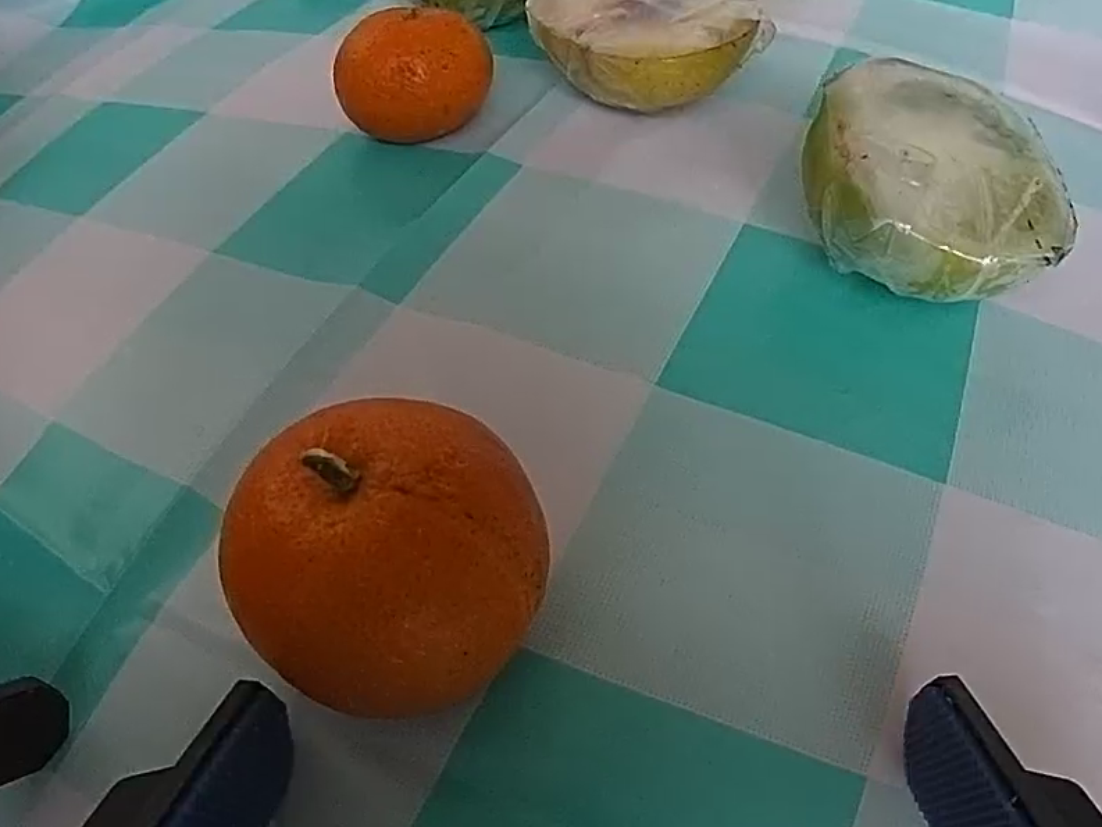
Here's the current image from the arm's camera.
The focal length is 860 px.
Would a 6.3 centimetres slot accommodate the orange located at <387, 556> widthwise? Reply YES or NO.
Answer: YES
I want to know how far the orange located at <387, 556> is from the camera. (Unit: centimetres) Roughly is fine. Just the number.
Answer: 10
